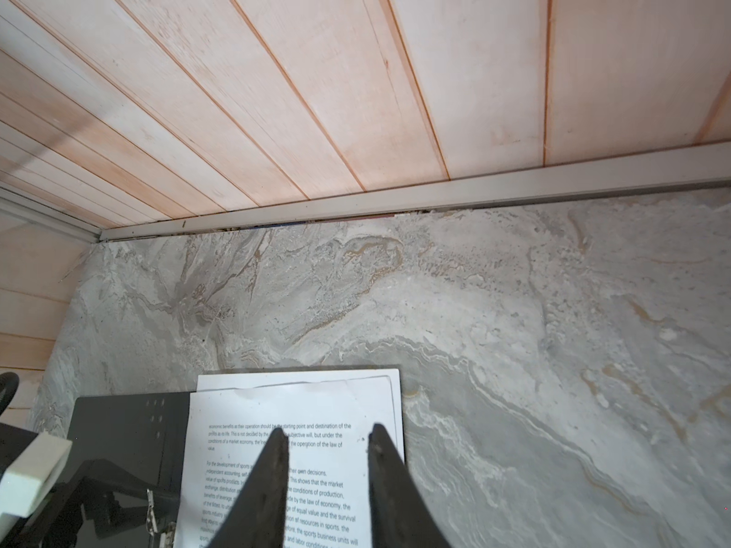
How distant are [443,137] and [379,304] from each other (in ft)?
0.399

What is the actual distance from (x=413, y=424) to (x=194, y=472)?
0.211m

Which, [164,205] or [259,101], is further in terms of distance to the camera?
[164,205]

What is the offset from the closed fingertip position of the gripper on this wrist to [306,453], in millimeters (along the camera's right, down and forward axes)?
(-31, 76, 131)

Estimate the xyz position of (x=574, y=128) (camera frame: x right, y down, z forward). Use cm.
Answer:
(12.5, -8.3, 20.5)

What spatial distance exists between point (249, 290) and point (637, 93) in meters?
0.306

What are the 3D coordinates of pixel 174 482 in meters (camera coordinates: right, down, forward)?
(-0.181, 0.184, 0.270)

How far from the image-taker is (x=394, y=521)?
2.53 inches

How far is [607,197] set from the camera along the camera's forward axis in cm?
20.2

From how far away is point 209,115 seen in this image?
235 millimetres

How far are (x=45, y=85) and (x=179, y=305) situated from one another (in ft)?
0.754

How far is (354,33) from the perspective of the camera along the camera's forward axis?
0.543ft

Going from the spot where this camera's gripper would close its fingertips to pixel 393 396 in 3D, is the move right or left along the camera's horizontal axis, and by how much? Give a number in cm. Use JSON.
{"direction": "right", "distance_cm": 3.1}

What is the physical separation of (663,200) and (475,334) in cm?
11.4

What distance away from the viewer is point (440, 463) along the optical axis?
0.190m

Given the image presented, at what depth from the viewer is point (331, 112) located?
0.217 metres

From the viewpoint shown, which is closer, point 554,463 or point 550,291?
point 554,463

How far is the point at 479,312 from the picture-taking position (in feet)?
0.672

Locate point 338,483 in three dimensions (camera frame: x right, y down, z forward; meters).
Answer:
(-0.020, 0.133, 0.209)

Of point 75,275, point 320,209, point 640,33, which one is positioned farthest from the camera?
point 75,275

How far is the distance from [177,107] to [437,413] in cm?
28.9

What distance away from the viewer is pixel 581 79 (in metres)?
0.177

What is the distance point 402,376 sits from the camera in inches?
8.39

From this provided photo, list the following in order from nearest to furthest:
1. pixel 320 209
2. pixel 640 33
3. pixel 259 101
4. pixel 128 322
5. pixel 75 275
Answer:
pixel 640 33, pixel 259 101, pixel 320 209, pixel 128 322, pixel 75 275

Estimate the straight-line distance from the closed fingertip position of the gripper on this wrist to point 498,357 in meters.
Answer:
0.135

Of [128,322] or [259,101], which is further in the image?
[128,322]

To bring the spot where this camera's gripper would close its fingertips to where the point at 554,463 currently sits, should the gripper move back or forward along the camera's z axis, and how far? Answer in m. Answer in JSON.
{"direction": "forward", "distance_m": 0.076}
